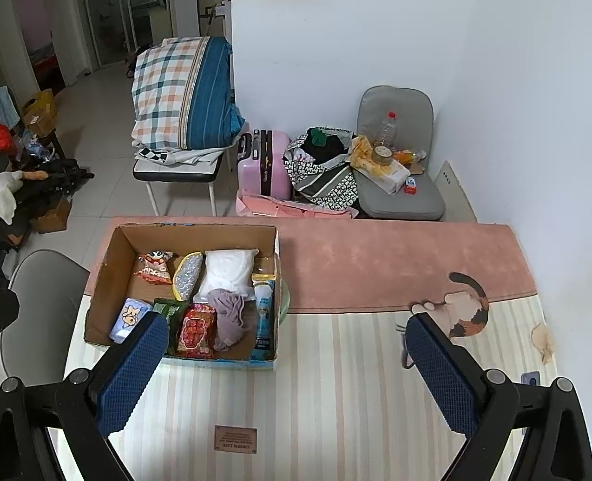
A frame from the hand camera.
is the point at (339, 447) closer than 60 cm to the camera

yes

Which one is closer to the lens, the point at (315, 376) or the point at (490, 376), in this image?

The point at (490, 376), it seems.

How far apart, point to point, are the point at (332, 69) and the point at (190, 151)?

70.5 cm

distance camera the point at (338, 361)

About 48.8 cm.

camera to the point at (190, 151) distance pls

114.3 cm.

If I'm looking through this camera, how far away is the point at (332, 69)?

About 103.5 cm.

